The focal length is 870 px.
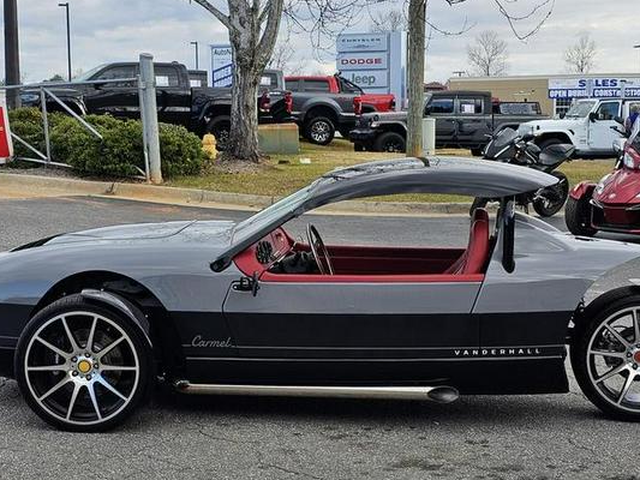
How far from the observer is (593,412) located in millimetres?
4767

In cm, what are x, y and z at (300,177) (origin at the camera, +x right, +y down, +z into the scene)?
(-36, -117, 1625)

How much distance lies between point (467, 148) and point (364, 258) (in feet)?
70.9

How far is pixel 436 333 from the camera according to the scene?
4343mm

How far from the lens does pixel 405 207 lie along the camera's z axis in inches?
531

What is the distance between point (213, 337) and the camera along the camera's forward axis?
4395 mm

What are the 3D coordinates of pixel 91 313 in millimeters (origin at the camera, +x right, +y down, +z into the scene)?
(-1127, 365, 4329)

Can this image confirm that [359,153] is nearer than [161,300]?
No

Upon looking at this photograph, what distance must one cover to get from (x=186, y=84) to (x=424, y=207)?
10.3 m

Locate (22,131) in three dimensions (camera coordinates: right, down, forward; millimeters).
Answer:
(-5533, -2020, 16324)

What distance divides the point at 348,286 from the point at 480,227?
2.67ft

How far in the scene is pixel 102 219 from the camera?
39.6 feet

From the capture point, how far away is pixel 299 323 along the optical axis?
4344 mm

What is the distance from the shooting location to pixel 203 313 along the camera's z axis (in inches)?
172

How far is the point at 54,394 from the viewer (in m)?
4.43

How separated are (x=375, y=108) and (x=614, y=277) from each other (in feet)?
67.9

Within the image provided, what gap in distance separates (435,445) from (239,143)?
44.6 ft

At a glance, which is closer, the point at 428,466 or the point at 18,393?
the point at 428,466

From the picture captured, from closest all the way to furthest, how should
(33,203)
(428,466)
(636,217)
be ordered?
1. (428,466)
2. (636,217)
3. (33,203)

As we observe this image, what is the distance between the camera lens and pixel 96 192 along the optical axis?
1474 cm

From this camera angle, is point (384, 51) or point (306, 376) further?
point (384, 51)

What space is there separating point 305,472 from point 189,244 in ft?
4.49

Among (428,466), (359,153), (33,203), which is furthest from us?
(359,153)
